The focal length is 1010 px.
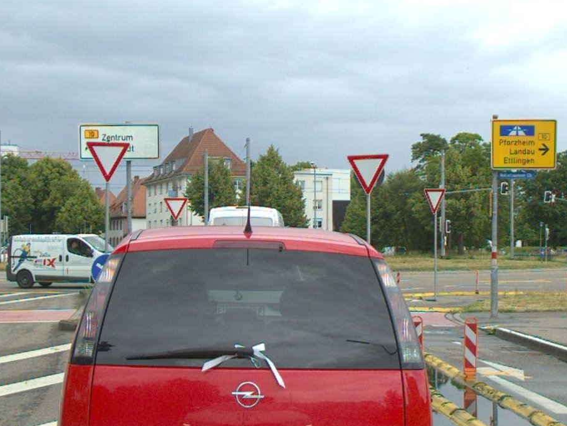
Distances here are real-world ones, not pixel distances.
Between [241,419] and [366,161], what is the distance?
51.4 feet

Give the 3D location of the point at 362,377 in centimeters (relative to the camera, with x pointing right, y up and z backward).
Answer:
(31, -61, -395)

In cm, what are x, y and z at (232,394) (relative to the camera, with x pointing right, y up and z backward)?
(-20, -66, -383)

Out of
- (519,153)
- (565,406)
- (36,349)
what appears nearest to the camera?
(565,406)

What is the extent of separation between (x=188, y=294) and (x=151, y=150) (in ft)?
62.7

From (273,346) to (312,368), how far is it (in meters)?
0.18

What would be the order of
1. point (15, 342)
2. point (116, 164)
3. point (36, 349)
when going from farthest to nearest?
point (116, 164)
point (15, 342)
point (36, 349)

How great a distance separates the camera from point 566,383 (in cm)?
1235

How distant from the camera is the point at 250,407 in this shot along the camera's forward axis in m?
3.86

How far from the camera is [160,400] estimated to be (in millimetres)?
3894

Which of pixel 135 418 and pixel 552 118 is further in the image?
pixel 552 118

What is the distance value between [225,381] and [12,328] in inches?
654

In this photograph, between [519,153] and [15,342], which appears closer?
[15,342]

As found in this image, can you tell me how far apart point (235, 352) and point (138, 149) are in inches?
772

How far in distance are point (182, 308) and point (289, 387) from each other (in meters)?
0.51

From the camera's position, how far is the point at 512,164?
929 inches

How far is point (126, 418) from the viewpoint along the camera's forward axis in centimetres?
388

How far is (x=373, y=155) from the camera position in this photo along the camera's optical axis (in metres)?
19.3

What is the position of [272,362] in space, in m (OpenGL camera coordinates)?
(-0.04, -0.55, -3.93)

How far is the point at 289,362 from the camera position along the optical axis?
3.92 meters

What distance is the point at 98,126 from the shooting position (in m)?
23.0

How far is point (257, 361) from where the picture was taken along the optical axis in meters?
3.88

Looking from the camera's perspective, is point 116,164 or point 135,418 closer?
point 135,418
